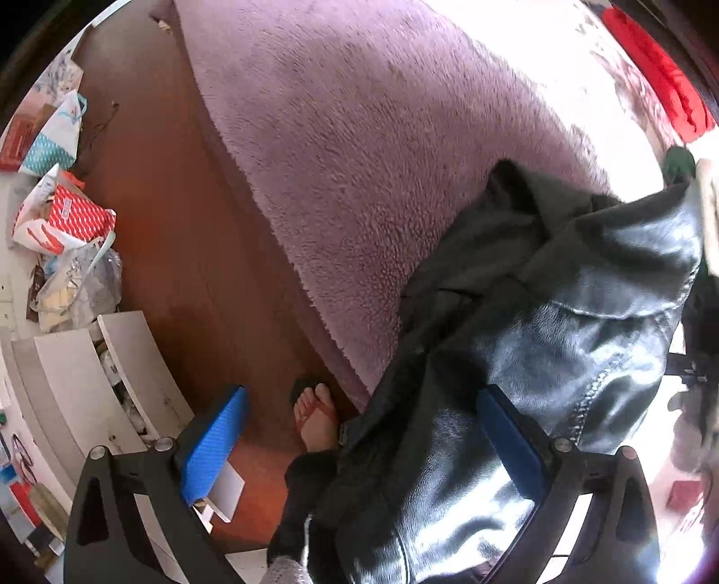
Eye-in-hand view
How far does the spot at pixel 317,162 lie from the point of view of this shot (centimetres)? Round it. 15 cm
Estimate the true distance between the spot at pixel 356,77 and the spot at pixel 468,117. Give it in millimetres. 80 mm
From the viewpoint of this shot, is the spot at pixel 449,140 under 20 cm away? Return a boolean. True
